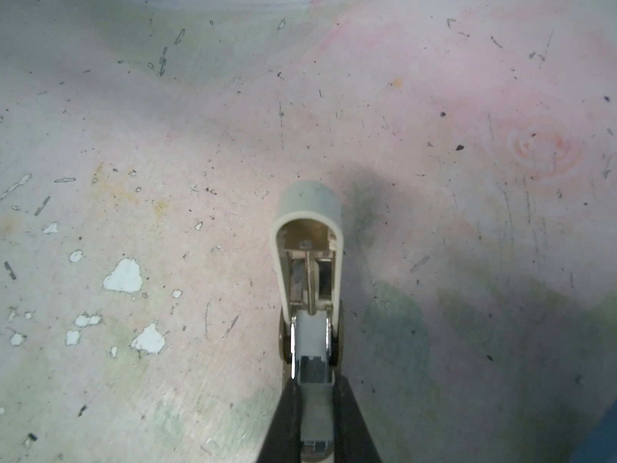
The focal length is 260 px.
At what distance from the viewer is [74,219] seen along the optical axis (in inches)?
6.02

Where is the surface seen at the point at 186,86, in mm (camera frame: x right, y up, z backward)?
(-77, 86, -170)

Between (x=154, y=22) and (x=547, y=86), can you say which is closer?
(x=547, y=86)

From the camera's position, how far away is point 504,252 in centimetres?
13.5

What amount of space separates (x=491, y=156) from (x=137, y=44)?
232mm

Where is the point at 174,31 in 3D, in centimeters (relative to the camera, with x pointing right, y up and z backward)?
(-8.9, 12.4, -18.1)

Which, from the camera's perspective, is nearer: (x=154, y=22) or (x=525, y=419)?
(x=525, y=419)

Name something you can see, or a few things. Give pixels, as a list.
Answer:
- opened stapler (307,240)

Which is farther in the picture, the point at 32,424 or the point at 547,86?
the point at 547,86

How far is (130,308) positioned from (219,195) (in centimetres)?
7.4

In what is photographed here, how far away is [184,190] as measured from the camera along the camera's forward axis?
0.153 metres

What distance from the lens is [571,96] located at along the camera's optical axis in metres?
0.155

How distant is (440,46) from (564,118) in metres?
0.082

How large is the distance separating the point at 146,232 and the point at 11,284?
0.254ft

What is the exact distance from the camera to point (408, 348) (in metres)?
0.127

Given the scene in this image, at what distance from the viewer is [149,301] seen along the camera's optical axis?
139mm

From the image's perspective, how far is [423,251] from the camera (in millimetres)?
138

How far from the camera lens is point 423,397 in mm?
121
